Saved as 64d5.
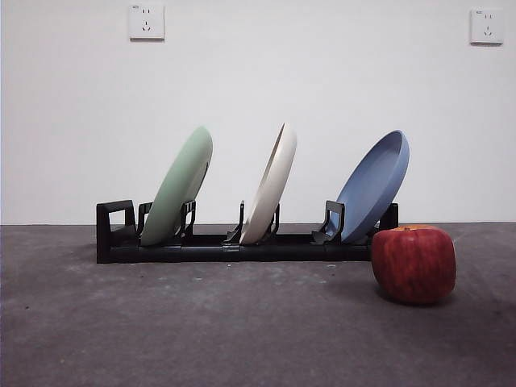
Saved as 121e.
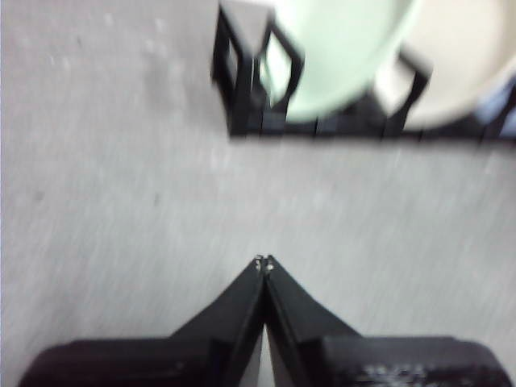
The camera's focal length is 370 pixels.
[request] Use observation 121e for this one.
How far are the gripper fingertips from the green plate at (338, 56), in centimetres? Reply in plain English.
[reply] Roughly 27.5 centimeters.
